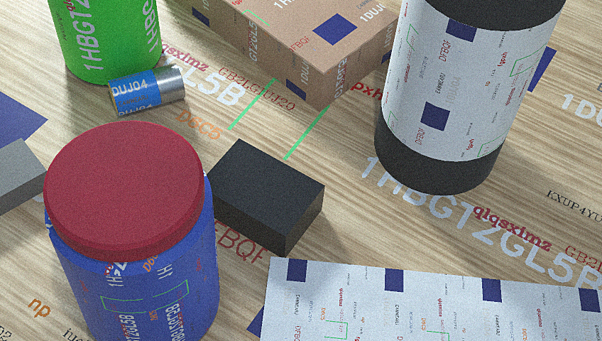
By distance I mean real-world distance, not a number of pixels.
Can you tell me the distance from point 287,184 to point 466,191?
0.129 metres

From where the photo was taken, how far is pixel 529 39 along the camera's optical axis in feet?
1.337

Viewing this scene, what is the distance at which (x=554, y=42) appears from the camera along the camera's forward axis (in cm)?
61.7

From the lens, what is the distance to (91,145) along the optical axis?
0.371m

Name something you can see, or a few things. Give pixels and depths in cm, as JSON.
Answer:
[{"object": "jar", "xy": [135, 232], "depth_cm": 34.3}, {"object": "battery", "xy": [146, 89], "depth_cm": 53.5}, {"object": "block", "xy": [263, 197], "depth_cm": 47.9}]

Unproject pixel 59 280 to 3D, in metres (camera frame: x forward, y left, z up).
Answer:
(0.471, 0.150, -0.068)

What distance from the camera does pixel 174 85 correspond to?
541 millimetres

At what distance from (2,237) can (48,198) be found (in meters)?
0.157

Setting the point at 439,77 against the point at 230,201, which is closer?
the point at 439,77

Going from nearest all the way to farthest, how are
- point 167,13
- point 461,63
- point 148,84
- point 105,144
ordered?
1. point 105,144
2. point 461,63
3. point 148,84
4. point 167,13

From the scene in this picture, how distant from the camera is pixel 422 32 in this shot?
1.385ft

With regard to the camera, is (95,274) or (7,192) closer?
(95,274)

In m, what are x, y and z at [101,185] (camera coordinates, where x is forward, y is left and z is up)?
(0.357, 0.094, -0.007)

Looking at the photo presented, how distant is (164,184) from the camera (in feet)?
1.180

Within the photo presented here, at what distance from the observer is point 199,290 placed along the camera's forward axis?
0.404 m

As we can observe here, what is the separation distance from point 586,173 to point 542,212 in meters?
0.050

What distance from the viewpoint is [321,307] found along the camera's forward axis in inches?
18.03

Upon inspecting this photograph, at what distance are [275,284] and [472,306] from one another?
12.1 cm
